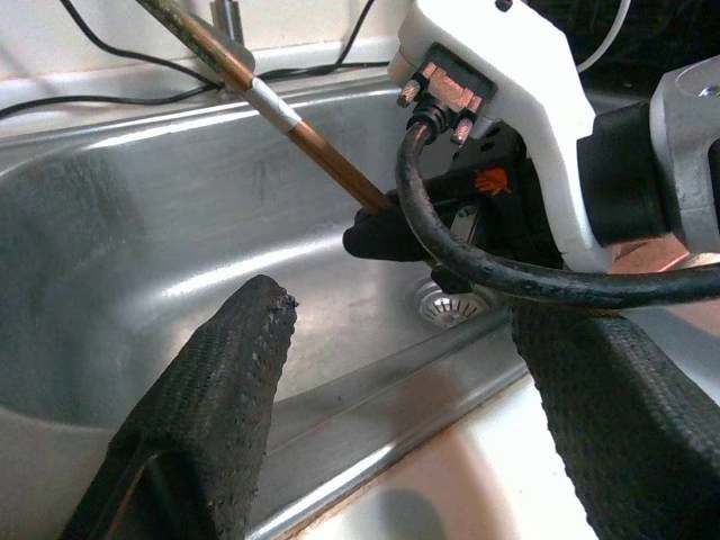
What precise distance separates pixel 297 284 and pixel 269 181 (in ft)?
0.38

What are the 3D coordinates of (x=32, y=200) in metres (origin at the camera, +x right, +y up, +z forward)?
(-0.260, 0.055, 0.351)

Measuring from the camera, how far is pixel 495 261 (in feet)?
0.27

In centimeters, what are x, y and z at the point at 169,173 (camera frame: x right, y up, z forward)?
(-18.4, 9.2, 42.5)

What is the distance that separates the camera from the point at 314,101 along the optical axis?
1.593ft

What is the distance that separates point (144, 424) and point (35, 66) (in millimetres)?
506

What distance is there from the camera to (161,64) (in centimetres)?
45.9

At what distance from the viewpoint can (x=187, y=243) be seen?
1.508ft

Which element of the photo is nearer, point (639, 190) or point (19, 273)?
point (639, 190)

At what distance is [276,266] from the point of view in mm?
514

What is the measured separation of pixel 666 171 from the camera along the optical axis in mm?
117

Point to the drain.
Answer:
(449, 302)

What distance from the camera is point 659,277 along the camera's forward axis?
0.08 metres

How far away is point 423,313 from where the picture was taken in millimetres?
481

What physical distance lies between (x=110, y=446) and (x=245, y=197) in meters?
0.44

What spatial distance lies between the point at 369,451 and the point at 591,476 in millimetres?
59

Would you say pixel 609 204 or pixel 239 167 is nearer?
pixel 609 204
